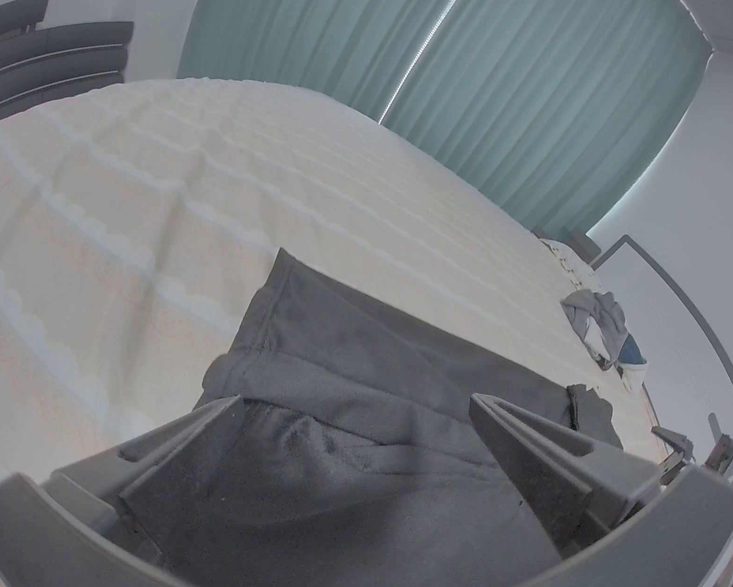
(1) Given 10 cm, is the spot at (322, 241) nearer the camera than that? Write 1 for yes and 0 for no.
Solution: 0
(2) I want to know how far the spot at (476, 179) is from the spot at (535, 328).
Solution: 138.7 cm or so.
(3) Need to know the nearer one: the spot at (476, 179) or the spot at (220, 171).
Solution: The spot at (220, 171) is closest.
